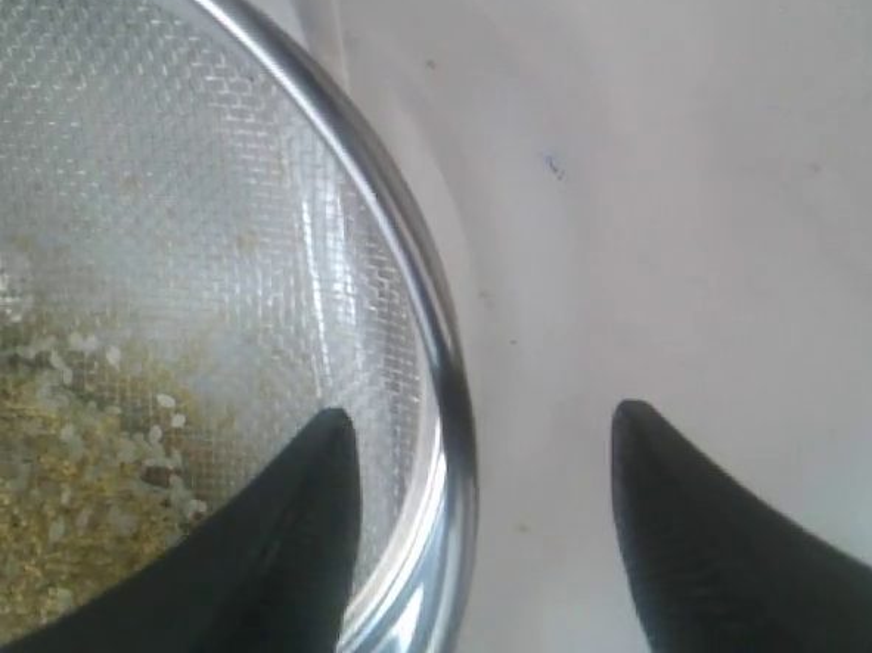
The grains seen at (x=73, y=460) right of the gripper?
no

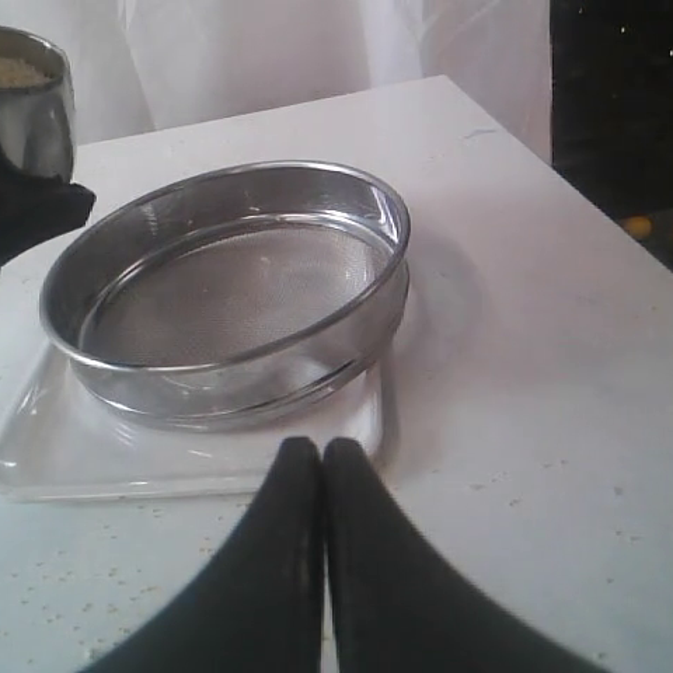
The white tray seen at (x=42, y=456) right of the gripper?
no

